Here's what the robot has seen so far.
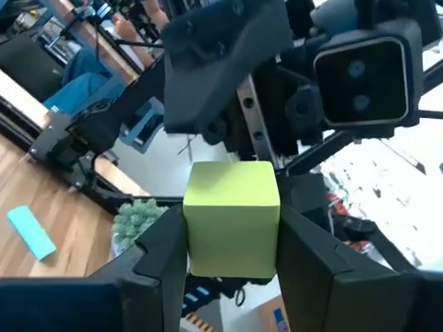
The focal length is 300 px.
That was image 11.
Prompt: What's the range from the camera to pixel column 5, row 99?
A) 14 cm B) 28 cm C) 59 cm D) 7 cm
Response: C

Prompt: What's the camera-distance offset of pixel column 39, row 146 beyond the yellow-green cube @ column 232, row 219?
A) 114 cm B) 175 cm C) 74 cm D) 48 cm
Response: D

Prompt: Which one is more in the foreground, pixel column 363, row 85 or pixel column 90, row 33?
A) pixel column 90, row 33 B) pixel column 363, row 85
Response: B

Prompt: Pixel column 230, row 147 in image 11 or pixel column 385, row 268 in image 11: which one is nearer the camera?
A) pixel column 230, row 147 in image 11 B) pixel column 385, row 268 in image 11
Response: B

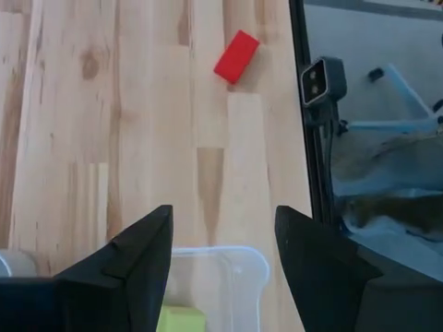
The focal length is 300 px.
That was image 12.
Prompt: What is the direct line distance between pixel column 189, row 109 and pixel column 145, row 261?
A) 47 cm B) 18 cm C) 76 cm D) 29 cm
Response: D

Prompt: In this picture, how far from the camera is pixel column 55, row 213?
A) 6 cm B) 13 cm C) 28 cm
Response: C

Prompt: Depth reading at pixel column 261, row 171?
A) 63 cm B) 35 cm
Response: B

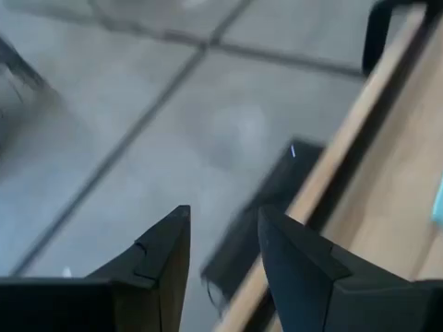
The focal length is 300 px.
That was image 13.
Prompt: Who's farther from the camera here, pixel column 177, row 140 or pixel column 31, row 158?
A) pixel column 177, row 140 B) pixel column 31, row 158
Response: B

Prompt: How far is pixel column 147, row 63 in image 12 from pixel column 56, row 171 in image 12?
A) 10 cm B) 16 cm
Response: B

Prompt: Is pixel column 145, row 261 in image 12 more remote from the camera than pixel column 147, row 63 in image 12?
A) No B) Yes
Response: A

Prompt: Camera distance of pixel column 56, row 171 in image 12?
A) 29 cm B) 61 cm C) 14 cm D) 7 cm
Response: A

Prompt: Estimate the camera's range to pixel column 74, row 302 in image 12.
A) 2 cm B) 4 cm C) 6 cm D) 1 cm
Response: B

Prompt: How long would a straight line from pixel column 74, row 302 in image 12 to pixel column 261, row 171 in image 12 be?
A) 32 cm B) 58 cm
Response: A

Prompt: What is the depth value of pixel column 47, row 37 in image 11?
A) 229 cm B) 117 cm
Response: A

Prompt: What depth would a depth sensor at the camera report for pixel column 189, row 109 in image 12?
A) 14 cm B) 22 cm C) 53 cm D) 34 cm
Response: D

